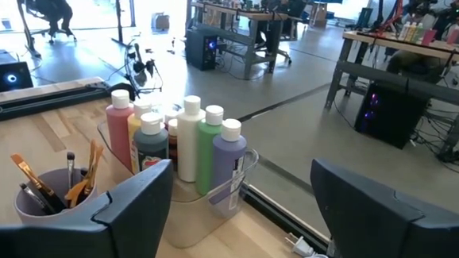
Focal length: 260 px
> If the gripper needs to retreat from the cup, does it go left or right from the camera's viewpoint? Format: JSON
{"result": "right"}
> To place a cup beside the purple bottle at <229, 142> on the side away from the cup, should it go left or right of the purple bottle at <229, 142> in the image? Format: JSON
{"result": "right"}
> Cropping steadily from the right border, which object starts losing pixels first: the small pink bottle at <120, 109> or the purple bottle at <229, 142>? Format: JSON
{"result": "the purple bottle"}
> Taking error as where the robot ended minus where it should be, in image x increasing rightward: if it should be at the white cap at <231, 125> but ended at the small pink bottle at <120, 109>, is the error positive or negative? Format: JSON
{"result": "negative"}
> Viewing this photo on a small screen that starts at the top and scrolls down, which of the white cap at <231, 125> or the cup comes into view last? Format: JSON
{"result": "the cup"}
